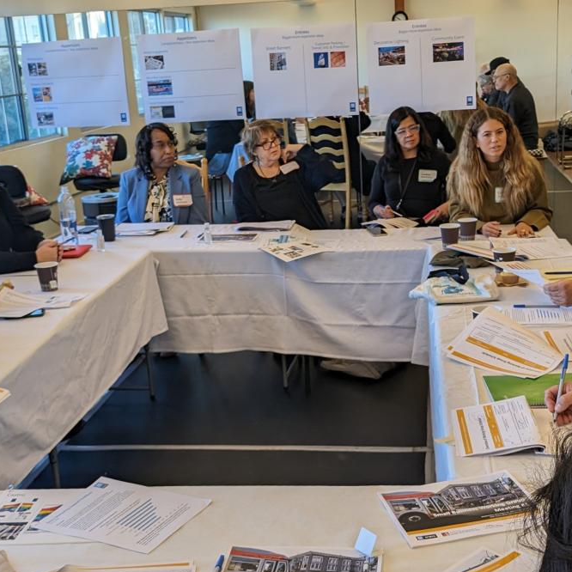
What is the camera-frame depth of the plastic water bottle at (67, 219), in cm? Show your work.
Edges: (66, 186), (68, 244)
True size across the view ≈ 29.9 cm
Apparent size = √((68 - 66)² + (244 - 186)²) = 58 px
Focal length ≈ 820 px
Distance from the camera = focal length · true size / apparent size = 820 · 29.9 / 58 = 422.7 cm
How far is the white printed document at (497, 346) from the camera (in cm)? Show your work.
Edges: (471, 320), (553, 371)
True size across the view ≈ 26.6 cm
Apparent size = √((553 - 471)² + (371 - 320)²) = 97 px
Distance from the camera = focal length · true size / apparent size = 820 · 26.6 / 97 = 224.9 cm
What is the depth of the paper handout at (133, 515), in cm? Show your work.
Edges: (35, 526), (210, 501)
True size across the view ≈ 31.9 cm
Apparent size = √((210 - 35)² + (526 - 501)²) = 177 px
Distance from the camera = focal length · true size / apparent size = 820 · 31.9 / 177 = 147.8 cm
